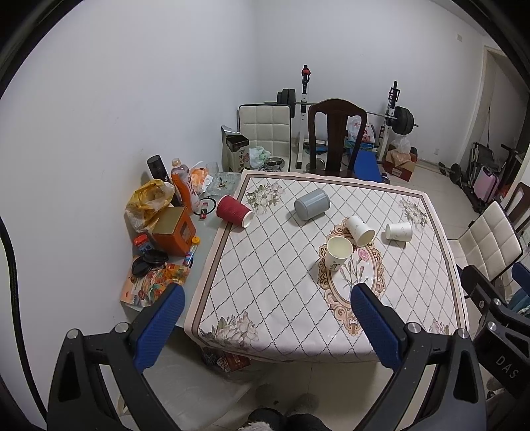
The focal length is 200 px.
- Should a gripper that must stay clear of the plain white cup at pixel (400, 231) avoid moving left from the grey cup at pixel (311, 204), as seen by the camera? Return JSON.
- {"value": "no"}
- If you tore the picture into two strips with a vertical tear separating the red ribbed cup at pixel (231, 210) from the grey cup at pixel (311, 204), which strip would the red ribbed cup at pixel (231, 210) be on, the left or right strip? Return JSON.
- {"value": "left"}
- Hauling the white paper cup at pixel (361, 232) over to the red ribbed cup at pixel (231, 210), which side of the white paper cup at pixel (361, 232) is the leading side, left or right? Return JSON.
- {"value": "left"}
